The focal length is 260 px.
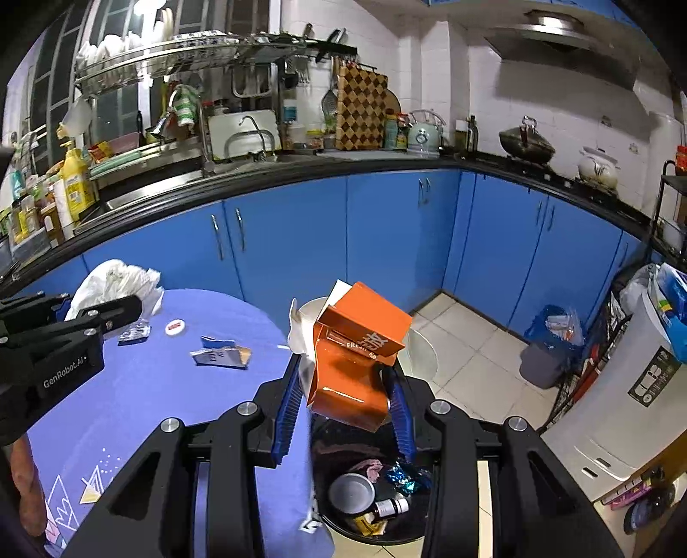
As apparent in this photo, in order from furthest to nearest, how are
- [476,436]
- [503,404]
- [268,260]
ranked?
[503,404], [268,260], [476,436]

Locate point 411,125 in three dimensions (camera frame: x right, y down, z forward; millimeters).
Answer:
(388, -942, 1246)

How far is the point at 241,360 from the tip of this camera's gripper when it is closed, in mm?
244

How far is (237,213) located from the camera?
1.903 ft

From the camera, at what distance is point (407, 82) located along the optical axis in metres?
1.222

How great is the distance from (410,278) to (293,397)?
1.137 meters

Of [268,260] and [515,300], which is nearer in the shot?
[268,260]

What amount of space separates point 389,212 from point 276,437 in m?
0.914

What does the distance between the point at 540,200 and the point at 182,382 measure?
128.0cm

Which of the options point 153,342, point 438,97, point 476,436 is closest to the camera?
point 476,436

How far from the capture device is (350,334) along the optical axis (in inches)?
4.06

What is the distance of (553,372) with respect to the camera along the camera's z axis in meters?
0.812

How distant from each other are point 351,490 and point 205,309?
0.433 m

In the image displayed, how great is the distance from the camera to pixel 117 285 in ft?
0.409

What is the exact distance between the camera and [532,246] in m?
0.942

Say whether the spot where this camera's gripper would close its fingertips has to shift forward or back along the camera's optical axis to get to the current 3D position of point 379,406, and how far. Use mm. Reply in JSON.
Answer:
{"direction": "back", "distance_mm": 33}

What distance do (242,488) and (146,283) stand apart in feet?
0.524

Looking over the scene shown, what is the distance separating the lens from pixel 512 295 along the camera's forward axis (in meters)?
1.110

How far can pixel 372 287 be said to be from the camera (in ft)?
3.409

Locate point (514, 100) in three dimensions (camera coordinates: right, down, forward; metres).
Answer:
(1.052, -1.181, 1.039)

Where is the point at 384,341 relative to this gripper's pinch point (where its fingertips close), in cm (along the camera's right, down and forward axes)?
(1.4, -1.8, -3.1)

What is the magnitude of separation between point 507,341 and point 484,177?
2.696 ft

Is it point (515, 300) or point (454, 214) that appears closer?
point (515, 300)

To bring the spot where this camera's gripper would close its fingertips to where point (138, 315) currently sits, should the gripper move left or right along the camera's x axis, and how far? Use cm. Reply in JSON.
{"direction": "left", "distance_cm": 13.6}

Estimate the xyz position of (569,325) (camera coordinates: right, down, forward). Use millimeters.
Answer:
(912, 136, 767)

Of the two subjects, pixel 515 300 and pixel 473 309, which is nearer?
pixel 515 300

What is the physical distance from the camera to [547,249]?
883 millimetres
